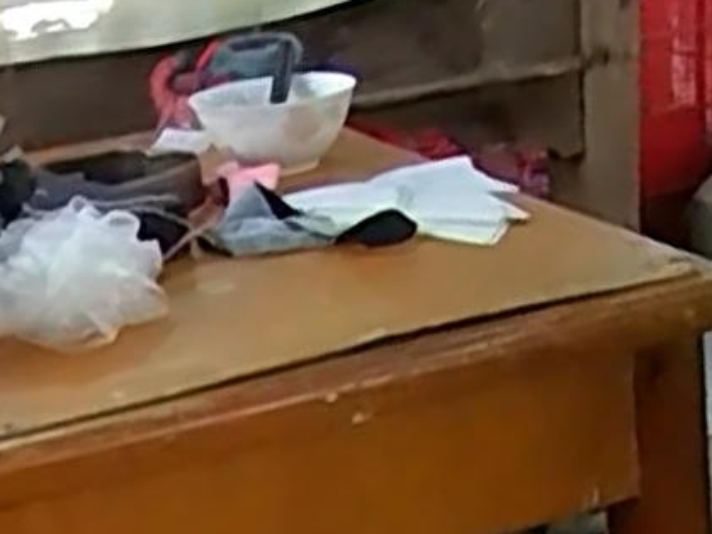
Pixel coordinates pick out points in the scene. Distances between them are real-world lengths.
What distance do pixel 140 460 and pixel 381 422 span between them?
111mm

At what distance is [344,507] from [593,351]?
149 mm

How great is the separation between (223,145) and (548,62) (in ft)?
1.888

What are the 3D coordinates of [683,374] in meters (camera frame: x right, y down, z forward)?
(0.171, 0.056, 0.718)

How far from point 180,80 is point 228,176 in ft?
0.831

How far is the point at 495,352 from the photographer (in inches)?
25.28

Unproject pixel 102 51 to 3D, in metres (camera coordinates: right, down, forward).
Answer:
(-0.230, -0.195, 1.224)

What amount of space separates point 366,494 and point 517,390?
0.283 feet

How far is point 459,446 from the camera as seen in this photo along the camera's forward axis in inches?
25.19

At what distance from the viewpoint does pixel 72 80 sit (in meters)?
1.205

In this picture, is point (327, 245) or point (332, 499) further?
point (327, 245)

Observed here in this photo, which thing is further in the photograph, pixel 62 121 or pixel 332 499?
pixel 62 121

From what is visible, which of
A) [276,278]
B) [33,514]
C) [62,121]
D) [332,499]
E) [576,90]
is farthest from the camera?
[576,90]

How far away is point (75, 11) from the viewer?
48.28 inches

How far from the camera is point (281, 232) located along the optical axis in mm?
818

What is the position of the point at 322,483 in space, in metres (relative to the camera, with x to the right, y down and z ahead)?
(-0.016, 0.100, 0.627)

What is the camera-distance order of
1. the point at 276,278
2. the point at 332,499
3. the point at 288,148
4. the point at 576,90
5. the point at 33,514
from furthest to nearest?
the point at 576,90 → the point at 288,148 → the point at 276,278 → the point at 332,499 → the point at 33,514

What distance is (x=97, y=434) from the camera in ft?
1.923

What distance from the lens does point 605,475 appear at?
2.230 ft

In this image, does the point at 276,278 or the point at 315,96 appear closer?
the point at 276,278

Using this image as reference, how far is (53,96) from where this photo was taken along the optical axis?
1192 millimetres

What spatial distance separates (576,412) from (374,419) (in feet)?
0.347

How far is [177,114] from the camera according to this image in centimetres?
117.0
